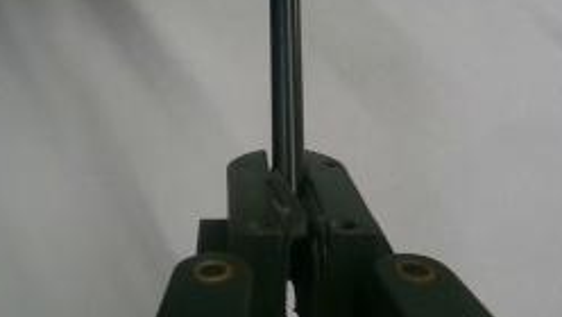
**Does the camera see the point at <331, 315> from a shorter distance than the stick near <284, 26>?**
yep

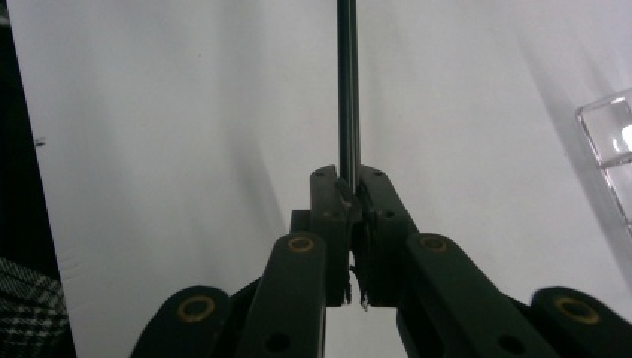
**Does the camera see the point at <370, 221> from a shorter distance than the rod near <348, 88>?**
yep

